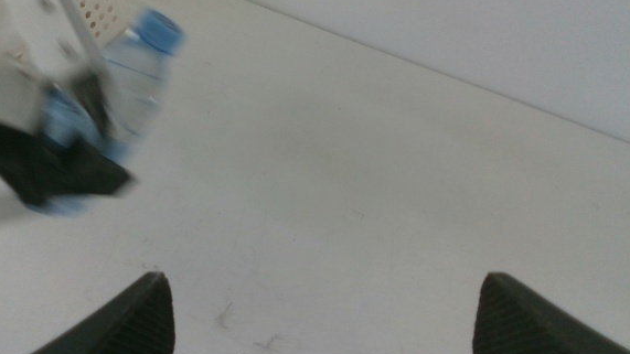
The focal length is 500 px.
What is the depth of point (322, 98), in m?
0.597
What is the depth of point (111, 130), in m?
0.316
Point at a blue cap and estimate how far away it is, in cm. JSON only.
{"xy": [160, 33], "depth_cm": 31.4}
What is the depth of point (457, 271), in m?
0.475
